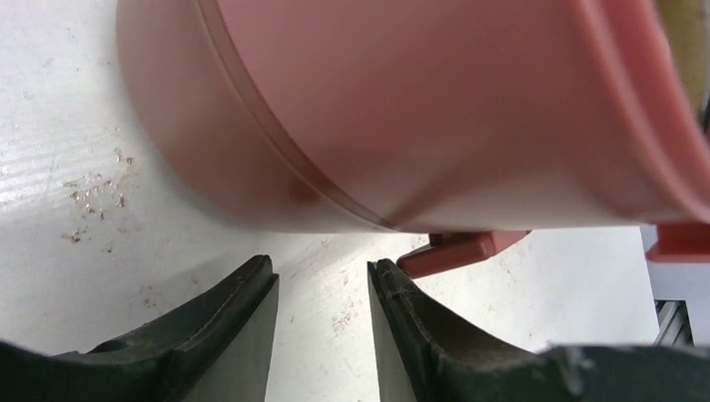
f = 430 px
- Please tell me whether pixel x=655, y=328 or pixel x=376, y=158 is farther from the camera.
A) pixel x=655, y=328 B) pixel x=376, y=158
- A
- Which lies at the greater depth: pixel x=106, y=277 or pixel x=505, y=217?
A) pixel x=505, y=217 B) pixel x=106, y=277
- B
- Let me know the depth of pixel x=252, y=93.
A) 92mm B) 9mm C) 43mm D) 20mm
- A
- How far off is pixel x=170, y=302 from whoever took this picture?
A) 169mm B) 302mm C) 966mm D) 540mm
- A
